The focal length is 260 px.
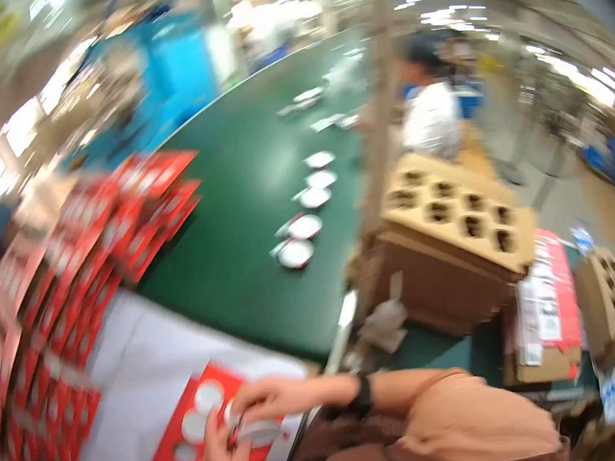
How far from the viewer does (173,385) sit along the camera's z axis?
50.7 centimetres

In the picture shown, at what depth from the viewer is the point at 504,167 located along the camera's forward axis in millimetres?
1918

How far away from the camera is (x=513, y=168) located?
1.85 metres

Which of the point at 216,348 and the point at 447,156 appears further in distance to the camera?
the point at 447,156

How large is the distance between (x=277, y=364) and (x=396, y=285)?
0.31 metres

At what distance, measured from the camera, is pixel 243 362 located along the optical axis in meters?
0.53

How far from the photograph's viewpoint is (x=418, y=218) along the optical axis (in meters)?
0.46

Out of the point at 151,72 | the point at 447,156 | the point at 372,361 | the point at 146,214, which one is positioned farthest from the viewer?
the point at 151,72

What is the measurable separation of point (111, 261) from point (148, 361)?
318mm

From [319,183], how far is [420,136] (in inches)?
17.07

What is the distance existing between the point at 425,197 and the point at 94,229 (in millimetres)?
866

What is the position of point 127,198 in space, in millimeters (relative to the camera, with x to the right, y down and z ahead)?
(-556, -108, 662)

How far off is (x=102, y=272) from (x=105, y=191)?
246 mm

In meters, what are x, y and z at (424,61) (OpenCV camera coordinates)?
(0.475, -0.684, 0.804)

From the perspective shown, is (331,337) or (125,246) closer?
(331,337)

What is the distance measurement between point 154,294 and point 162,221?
241mm

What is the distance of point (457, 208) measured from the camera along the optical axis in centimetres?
48.7

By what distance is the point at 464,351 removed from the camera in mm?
507

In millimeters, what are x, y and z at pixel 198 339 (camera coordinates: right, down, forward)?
(-276, 274, 576)

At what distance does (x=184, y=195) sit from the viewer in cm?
81.9

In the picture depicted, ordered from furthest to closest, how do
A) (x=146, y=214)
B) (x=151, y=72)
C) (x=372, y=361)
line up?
(x=151, y=72) → (x=146, y=214) → (x=372, y=361)

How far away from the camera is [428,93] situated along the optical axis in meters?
0.82

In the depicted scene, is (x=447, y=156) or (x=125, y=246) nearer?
(x=125, y=246)
